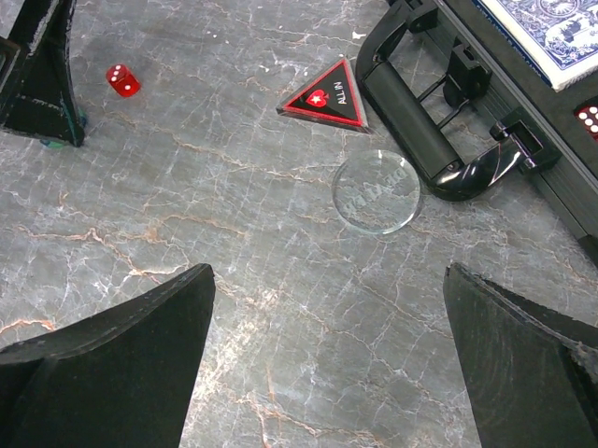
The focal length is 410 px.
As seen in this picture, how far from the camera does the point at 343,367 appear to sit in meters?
0.235

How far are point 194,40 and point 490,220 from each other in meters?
0.273

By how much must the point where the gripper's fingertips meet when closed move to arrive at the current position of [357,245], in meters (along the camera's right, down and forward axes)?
(0.027, -0.004, 0.108)

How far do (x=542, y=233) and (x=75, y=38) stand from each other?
405 millimetres

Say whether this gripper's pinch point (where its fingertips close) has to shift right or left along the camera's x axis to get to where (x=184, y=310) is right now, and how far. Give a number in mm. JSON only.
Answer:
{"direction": "left", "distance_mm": 44}

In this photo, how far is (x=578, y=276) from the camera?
0.735 ft

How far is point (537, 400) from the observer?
78mm

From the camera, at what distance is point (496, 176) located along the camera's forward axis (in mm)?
219

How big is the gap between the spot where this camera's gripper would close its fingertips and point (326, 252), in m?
0.111

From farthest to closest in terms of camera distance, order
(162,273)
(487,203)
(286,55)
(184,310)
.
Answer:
1. (286,55)
2. (162,273)
3. (487,203)
4. (184,310)

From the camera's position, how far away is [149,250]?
285mm

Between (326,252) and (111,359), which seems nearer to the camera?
(111,359)

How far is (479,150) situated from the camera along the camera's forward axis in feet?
0.860

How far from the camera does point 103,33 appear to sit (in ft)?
1.194

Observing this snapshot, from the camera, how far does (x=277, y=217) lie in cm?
27.4

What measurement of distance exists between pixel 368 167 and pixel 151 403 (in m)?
0.203

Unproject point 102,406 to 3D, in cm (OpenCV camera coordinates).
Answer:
(-3.7, 3.5, 8.0)

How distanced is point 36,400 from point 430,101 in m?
0.280

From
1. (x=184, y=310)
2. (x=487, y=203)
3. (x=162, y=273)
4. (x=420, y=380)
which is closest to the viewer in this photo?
(x=184, y=310)

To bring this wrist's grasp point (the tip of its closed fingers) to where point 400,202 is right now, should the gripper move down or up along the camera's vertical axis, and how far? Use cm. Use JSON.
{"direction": "up", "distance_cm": 3.1}

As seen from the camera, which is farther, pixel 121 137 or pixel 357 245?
pixel 121 137

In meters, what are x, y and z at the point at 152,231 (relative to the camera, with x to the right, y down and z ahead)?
(-0.101, 0.005, 0.289)

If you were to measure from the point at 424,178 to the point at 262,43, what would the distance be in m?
0.178

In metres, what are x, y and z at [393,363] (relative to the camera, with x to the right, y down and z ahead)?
(0.055, 0.081, 0.230)

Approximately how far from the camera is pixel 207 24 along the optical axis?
0.345 m

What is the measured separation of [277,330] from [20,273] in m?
0.191

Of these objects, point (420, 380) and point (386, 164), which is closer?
point (420, 380)
